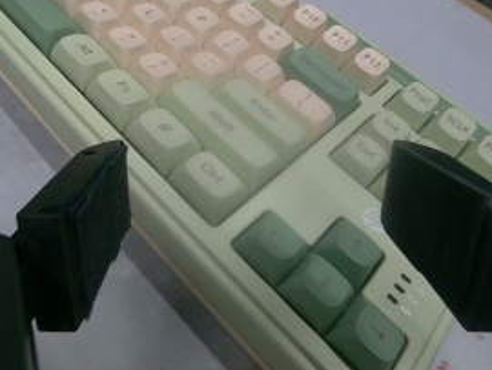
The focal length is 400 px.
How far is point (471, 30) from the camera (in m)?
0.34
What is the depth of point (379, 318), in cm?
11.6
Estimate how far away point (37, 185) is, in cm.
14.3
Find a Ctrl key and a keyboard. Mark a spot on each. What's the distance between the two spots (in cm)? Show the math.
Ctrl key: pixel (203, 179), depth: about 12.9 cm
Keyboard: pixel (159, 50), depth: about 16.7 cm
Gap across the image: about 5.6 cm
Depth gap = 16.7 - 12.9 = 3.8 cm
Straight-line distance = sqrt(gap across the image^2 + depth gap^2) = sqrt(5.6^2 + 3.8^2) = 6.8 cm
